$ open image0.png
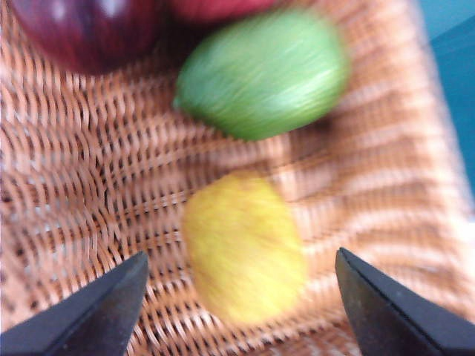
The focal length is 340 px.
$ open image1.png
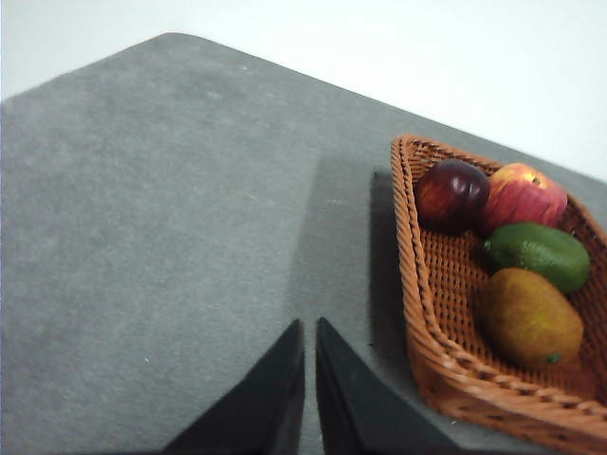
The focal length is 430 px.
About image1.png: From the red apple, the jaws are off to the left as seen in the photo.
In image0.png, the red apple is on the left.
